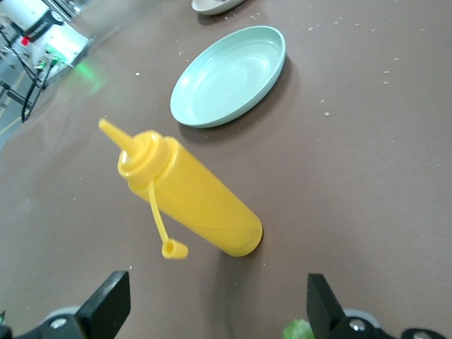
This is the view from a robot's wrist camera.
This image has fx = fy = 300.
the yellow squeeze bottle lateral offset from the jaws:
Left 0.042 metres.
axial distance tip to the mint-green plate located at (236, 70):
0.337 metres.
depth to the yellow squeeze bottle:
0.203 metres.
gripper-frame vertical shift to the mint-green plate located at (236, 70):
Up 0.178 metres.
